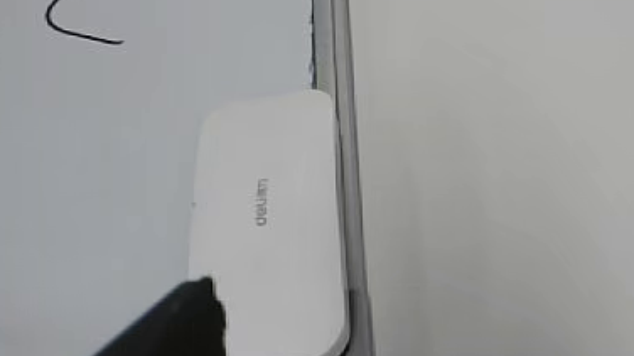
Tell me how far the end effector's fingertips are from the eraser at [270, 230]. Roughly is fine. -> About 22 cm from the eraser at [270, 230].
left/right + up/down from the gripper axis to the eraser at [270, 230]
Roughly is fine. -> Go 6 cm left and 9 cm down.
